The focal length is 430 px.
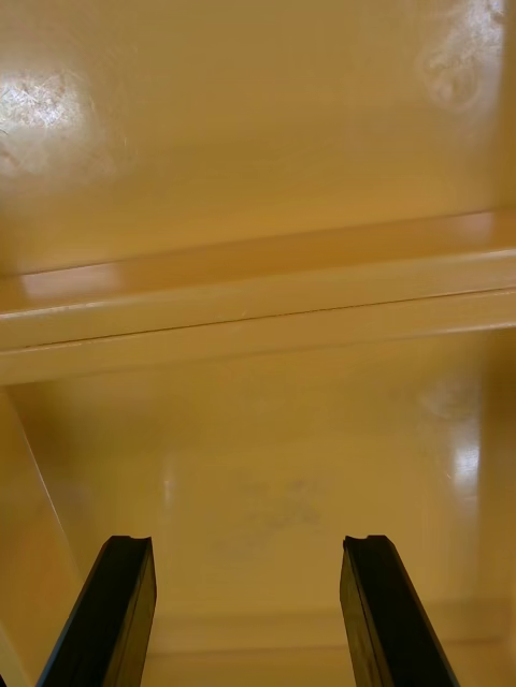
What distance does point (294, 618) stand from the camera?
308 mm

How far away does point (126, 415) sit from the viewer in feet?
0.825

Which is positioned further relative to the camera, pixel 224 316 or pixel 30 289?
pixel 30 289

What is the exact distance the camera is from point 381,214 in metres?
0.205

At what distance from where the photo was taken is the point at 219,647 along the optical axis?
0.323 meters

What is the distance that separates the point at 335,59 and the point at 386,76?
0.023 meters

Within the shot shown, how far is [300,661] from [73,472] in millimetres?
223

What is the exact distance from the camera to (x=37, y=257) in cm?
21.9

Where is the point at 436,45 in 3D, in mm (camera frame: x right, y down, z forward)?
(80, -127, 179)

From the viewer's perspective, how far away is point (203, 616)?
311 mm

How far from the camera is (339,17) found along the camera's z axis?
176mm

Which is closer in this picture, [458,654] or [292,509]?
[292,509]

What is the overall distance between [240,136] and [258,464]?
0.182 metres

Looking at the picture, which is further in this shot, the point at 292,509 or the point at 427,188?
the point at 292,509

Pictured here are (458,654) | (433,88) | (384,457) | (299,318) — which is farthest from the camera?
(458,654)

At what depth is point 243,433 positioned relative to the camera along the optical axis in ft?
0.829

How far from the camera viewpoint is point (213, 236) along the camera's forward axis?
0.694ft

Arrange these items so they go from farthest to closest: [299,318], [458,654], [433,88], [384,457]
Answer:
[458,654]
[384,457]
[433,88]
[299,318]

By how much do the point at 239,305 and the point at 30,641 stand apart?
0.244 m

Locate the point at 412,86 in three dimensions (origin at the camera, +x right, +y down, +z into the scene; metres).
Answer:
(0.072, -0.113, 0.185)

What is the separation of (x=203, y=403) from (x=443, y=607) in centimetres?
23.1

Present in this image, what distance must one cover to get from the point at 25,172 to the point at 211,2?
11.4cm

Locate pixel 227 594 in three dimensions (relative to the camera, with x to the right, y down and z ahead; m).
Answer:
(-0.015, 0.180, 0.301)
